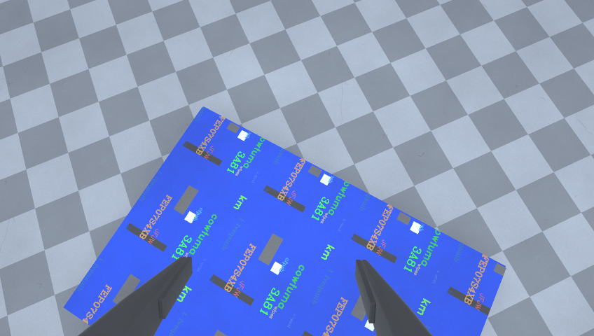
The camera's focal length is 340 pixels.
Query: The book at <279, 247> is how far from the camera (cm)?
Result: 17.6 centimeters.
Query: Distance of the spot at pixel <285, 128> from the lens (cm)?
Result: 20.6 centimeters.
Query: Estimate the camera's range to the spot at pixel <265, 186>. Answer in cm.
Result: 18.5 centimeters.
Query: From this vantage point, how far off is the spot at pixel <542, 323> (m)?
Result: 0.174 meters.
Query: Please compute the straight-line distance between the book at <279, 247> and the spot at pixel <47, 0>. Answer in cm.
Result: 23.2 centimeters.
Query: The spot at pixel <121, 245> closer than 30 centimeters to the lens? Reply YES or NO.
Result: YES.
